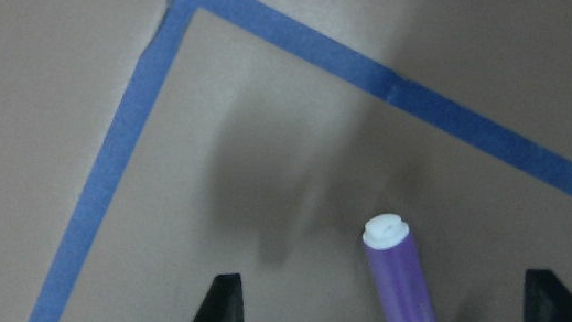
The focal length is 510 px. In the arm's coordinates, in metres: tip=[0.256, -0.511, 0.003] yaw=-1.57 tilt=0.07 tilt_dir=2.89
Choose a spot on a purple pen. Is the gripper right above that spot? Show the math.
Purple pen: pixel (388, 240)
Going straight down, the gripper lands at: (380, 280)
Gap right in the image ~ 0.002 m
Gap up in the image ~ 0.015 m
Image right, in the arm's axes = (cos(yaw), sin(yaw)) = (cos(-1.57), sin(-1.57)) = (0.001, -1.000)
Image up, in the arm's axes = (-sin(yaw), cos(yaw)) = (1.000, 0.001)
Move = gap right * image right + gap up * image up = 0.002 * (0.001, -1.000) + 0.015 * (1.000, 0.001) = (0.015, -0.002) m
Goal = tip + move = (0.256, -0.511) + (0.015, -0.002) = (0.271, -0.513) m
Distance to move = sqrt(0.015**2 + (-0.002)**2) = 0.015 m
Lined up (within 0.02 m)? 0.015 < 0.02, so yes
